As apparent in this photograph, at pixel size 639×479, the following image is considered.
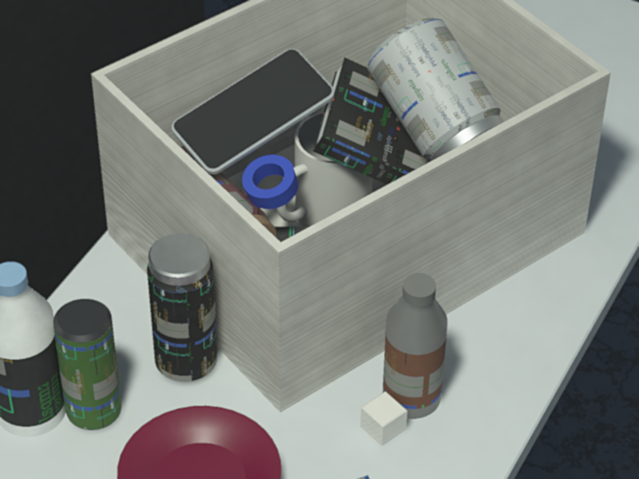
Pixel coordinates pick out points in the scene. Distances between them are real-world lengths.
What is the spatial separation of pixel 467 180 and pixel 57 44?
0.722 m

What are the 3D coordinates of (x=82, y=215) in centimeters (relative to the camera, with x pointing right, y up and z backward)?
(-32.1, 3.3, -242.5)

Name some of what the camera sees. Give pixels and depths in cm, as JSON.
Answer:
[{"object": "jar", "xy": [433, 88], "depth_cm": 174.0}]

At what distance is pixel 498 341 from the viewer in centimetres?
177.6

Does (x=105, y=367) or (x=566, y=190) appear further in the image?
(x=566, y=190)

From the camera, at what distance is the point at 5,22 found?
207.5 centimetres

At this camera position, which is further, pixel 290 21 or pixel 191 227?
pixel 290 21

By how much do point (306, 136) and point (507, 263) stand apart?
0.806ft

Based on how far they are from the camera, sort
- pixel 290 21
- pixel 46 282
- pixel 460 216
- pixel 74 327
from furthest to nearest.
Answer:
1. pixel 46 282
2. pixel 290 21
3. pixel 460 216
4. pixel 74 327

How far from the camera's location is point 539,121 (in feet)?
5.569

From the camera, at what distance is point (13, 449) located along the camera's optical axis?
1676 millimetres

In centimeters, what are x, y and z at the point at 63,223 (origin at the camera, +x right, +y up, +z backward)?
(-34.1, 2.1, -238.3)

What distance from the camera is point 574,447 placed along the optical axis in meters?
2.796

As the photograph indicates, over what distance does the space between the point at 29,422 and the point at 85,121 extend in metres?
0.744

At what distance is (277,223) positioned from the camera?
6.182 feet

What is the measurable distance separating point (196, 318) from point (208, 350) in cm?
5.5

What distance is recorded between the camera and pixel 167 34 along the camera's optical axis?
2.468m

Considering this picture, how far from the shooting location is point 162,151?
1.662 meters
